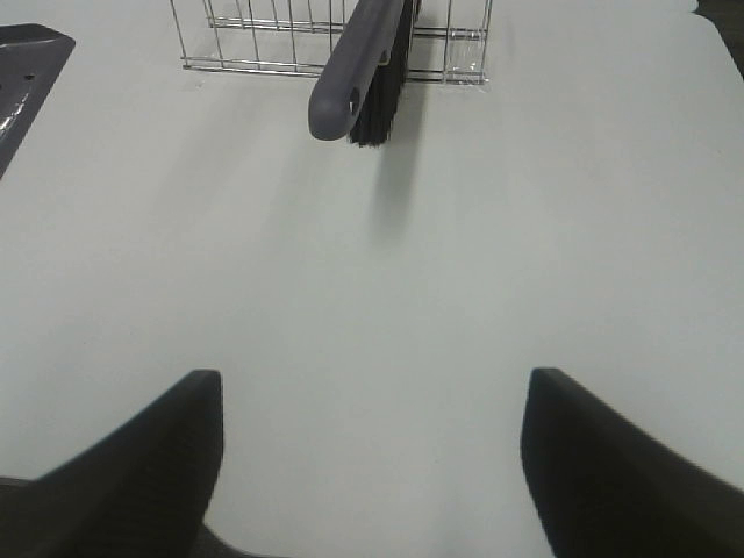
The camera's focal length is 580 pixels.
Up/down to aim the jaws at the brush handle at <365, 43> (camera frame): up
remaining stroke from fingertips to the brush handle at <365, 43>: 31.2 cm
